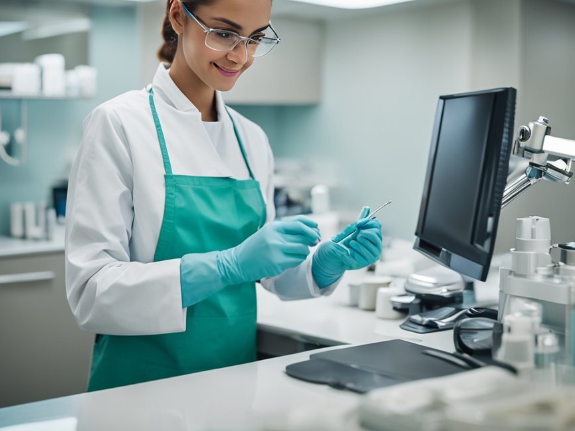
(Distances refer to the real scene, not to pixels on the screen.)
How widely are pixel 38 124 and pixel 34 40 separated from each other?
0.45 meters

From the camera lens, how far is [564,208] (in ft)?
13.4

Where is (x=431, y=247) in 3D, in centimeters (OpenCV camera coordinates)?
(33, 7, 157)

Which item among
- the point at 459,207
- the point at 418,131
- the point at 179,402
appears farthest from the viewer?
the point at 418,131

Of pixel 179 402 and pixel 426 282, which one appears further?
pixel 426 282

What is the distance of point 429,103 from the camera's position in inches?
157

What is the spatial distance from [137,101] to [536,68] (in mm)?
2933

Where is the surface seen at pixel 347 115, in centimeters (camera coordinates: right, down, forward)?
(40, -67, 452)

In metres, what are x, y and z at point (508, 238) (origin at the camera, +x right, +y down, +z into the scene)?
(1.23, 0.13, 3.78)

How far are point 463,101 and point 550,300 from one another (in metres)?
0.48

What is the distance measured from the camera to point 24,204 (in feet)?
11.7

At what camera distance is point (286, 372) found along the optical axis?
122 cm

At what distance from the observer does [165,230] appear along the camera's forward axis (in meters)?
1.47

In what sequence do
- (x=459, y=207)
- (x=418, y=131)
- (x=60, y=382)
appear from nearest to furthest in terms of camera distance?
(x=459, y=207), (x=60, y=382), (x=418, y=131)

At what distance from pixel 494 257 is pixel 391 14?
6.38 feet

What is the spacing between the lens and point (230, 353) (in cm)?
159

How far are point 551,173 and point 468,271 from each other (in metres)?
0.27

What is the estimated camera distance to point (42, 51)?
3647 mm

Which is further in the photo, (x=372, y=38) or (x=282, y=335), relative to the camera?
(x=372, y=38)

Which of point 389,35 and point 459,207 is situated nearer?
point 459,207

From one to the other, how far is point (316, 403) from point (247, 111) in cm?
395

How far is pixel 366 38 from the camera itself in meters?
4.36

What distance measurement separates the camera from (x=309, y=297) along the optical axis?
171 centimetres
